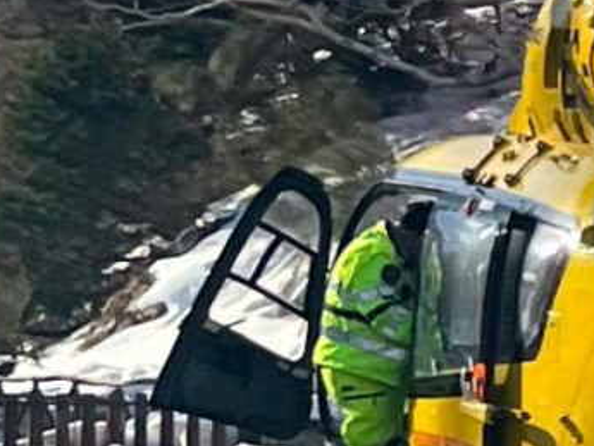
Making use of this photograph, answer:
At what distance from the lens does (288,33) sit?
37.3m

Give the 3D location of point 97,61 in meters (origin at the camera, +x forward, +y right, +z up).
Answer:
(37.28, -2.62, 2.13)

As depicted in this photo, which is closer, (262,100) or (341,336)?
(341,336)

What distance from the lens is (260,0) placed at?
3427cm

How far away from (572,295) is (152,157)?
28.4 metres

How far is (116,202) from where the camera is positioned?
38179 mm

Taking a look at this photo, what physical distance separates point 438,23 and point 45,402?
45.8ft

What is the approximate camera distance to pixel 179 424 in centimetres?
2559

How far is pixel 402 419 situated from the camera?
37.4 ft

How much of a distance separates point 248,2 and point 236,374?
2211cm

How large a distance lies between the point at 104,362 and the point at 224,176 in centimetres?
406

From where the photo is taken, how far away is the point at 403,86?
1509 inches

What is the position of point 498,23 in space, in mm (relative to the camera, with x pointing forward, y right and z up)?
(35025, 2458, 2443)

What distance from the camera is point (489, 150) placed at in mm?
11614

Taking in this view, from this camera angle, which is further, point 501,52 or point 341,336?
point 501,52

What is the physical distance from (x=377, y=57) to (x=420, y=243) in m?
24.8

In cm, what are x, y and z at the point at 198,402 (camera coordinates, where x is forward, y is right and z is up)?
(1273, -44, -80)

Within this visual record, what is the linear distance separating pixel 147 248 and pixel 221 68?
3.78 meters

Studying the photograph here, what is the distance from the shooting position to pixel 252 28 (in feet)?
121

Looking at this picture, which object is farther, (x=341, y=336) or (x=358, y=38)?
(x=358, y=38)

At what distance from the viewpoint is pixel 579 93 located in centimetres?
1084
